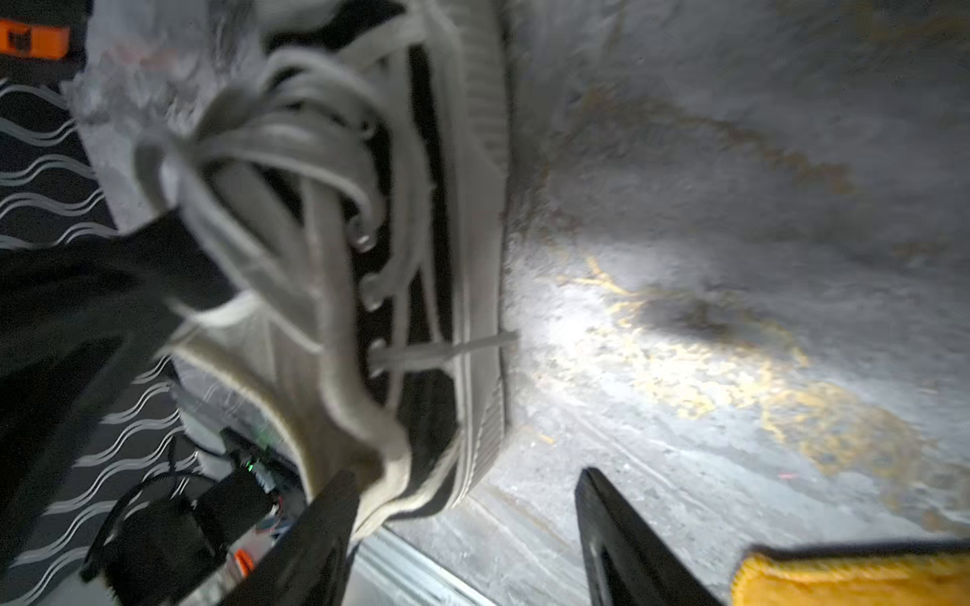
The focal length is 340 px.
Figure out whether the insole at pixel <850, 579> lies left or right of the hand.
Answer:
The answer is right.
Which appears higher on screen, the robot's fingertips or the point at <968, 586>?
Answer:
The robot's fingertips are higher in the picture.
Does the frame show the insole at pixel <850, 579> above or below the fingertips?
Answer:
The insole at pixel <850, 579> appears below the fingertips in the frame.
